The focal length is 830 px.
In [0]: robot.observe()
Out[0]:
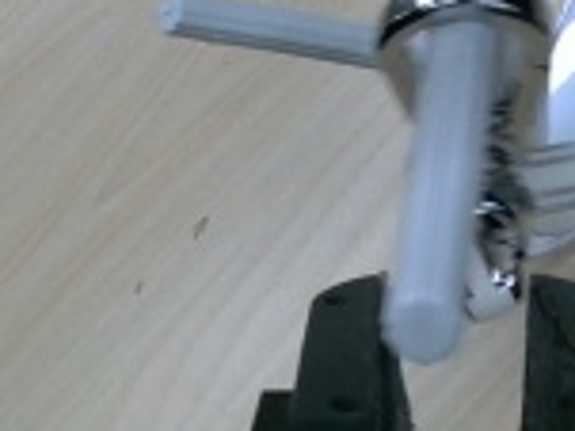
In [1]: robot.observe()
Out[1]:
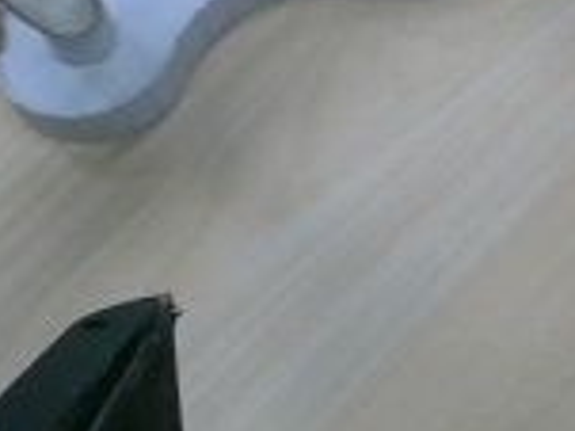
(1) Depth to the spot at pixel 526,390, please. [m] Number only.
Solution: 0.218
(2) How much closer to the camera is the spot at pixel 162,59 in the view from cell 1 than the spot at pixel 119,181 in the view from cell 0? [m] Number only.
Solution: 0.073
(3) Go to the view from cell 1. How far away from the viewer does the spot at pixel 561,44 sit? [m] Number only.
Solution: 0.258
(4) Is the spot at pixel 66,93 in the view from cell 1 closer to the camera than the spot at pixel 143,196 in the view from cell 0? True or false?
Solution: True
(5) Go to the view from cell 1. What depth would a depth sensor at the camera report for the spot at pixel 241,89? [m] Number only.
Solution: 0.265
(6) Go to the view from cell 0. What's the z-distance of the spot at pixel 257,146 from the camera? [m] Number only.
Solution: 0.314
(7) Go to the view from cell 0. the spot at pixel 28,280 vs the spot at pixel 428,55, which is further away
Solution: spot at pixel 28,280
